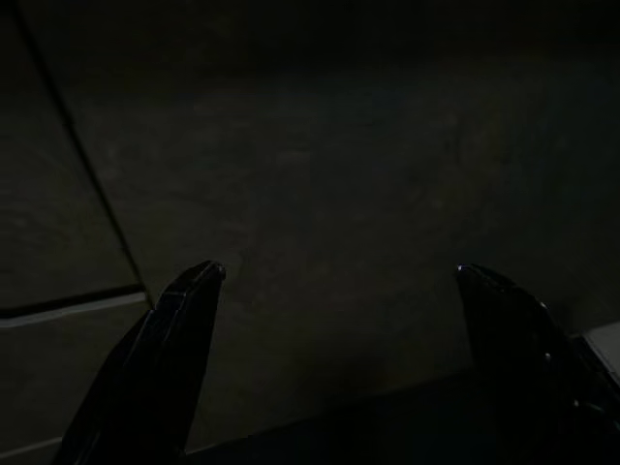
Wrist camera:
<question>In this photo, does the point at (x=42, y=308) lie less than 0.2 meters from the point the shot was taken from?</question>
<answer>no</answer>
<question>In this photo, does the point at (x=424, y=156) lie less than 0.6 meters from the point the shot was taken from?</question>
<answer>yes</answer>
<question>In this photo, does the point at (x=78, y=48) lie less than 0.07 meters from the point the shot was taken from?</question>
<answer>no</answer>
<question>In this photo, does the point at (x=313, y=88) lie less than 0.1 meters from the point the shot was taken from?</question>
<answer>no</answer>
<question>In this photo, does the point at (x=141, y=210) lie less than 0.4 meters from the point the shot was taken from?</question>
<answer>yes</answer>
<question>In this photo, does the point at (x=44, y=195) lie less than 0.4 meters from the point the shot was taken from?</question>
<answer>yes</answer>
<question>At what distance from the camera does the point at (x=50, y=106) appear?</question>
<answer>0.164 meters</answer>
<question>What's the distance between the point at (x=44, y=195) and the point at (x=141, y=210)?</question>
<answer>0.046 meters</answer>
